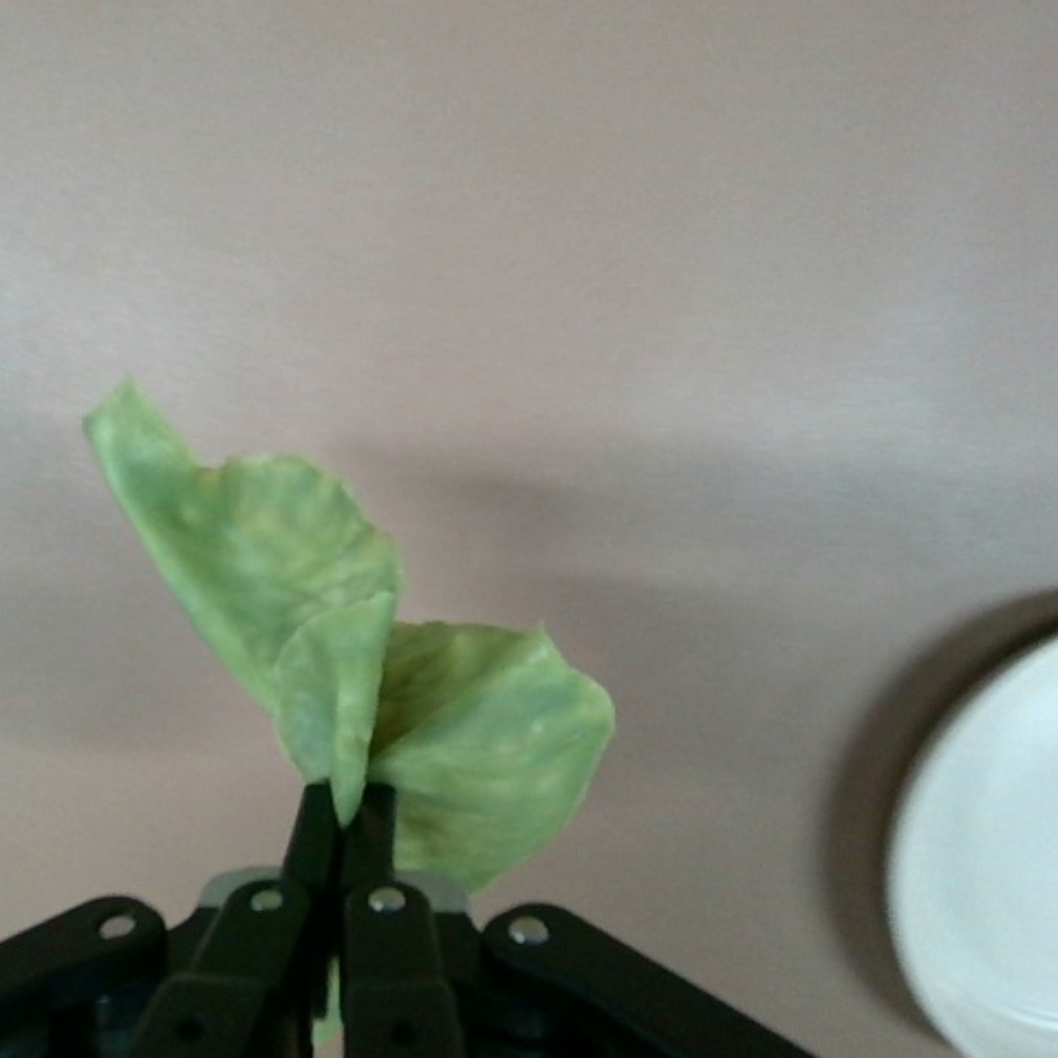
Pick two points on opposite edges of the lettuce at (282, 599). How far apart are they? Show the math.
Real size: about 12.0 cm
Opposite edges: (90, 445), (563, 823)
Size in the image = sqrt((563 - 90)^2 + (823 - 445)^2) = 605 px
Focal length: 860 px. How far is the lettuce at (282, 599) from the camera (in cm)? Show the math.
Distance = focal length * real size / size in the image = 860 * 12.0 / 605 = 17.1 cm
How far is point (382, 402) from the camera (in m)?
0.300
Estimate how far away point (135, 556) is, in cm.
30.6
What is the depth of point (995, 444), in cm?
30.8
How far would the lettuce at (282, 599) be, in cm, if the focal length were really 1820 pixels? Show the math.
Distance = focal length * real size / size in the image = 1820 * 12.0 / 605 = 36.1 cm
